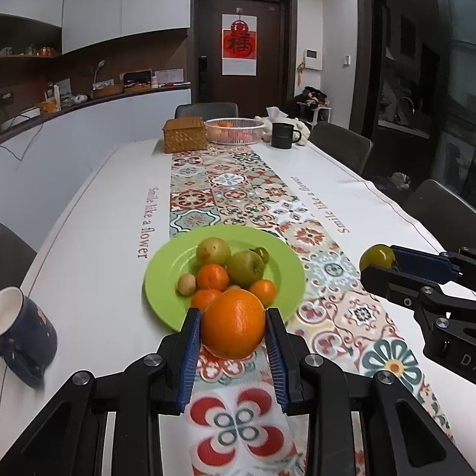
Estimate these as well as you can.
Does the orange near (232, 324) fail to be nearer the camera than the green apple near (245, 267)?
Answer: no
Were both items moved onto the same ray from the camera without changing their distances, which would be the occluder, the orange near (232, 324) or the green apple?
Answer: the orange
